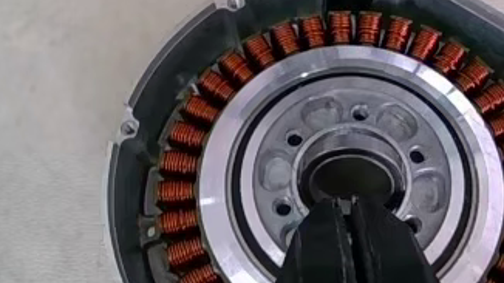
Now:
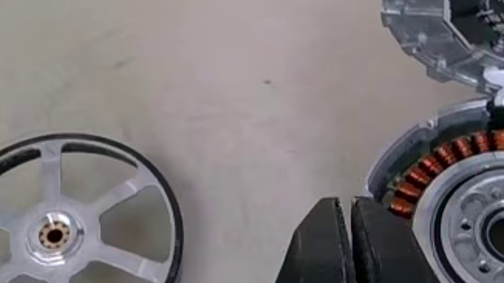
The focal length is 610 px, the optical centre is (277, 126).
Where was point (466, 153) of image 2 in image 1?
[288, 49]
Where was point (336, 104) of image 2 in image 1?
out of view
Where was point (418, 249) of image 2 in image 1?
on the gripper
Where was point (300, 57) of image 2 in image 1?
out of view
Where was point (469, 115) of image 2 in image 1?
out of view
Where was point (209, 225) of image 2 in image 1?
out of view
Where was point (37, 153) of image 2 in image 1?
out of view
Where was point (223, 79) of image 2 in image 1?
out of view
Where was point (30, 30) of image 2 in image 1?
out of view
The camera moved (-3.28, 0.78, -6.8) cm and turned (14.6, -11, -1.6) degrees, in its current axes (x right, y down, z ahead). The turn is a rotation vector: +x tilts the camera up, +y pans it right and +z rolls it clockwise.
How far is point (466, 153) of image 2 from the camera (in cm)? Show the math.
In image 1: (288, 49)
Lens distortion: small
With the camera's turn undone = (288, 49) rotated by (-14.6, 11, 1.6) degrees = (408, 208)
Parallax in x = 408 - 466 = -58 px
Pixels from centre = 408 - 277 = 131 px
Depth = (focal length * move right - pixels from centre * move ahead) / parallax = (610 * (-3.28) - 131 * (-6.8)) / (-58) = (-2000.8 - (-890.8)) / (-58) = -1110 / (-58) = 19.1 cm
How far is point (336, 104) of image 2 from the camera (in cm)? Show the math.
In image 1: out of view, so can't triangulate
Estimated depth ≈ 24.1 cm
